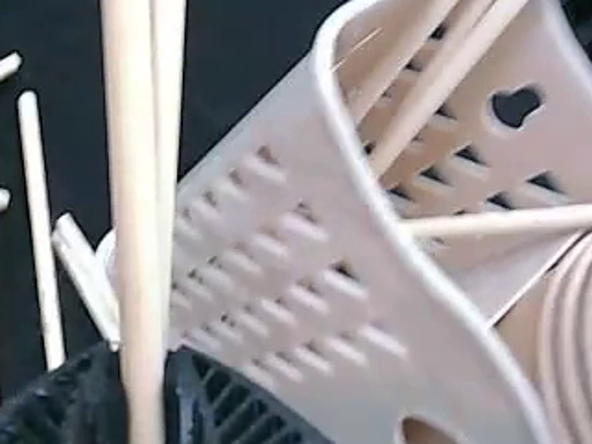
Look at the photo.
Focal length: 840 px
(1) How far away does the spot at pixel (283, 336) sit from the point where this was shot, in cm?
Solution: 23.4 centimeters
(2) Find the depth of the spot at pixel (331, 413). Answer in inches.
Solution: 9.2 inches
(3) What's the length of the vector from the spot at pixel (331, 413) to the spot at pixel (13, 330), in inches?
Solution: 4.5 inches
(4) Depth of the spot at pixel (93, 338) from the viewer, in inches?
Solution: 11.2 inches
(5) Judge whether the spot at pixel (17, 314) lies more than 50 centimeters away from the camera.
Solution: no
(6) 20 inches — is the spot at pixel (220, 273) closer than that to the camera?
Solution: yes
